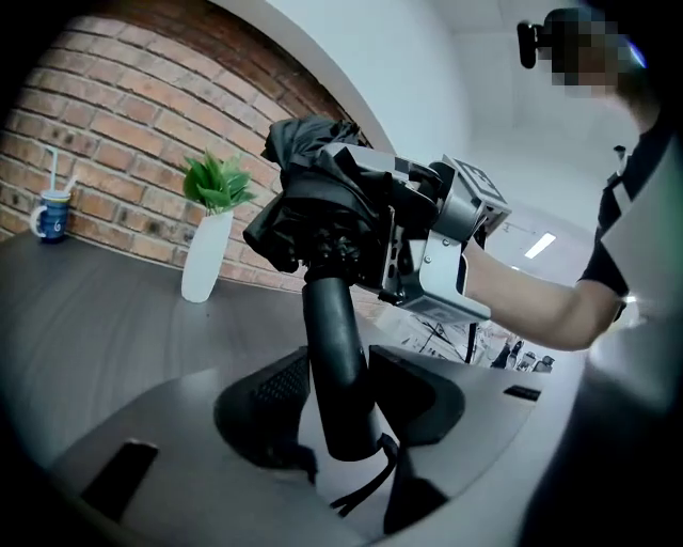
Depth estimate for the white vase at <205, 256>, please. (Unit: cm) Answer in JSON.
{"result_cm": 26.8}
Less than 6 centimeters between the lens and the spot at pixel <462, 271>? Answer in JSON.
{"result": false}
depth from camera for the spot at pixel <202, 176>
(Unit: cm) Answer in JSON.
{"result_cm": 20.2}
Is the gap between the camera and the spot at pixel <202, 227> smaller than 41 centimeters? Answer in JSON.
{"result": true}
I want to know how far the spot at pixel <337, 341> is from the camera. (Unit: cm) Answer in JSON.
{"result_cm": 6.9}
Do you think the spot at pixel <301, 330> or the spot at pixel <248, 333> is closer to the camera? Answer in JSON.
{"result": "spot at pixel <248, 333>"}
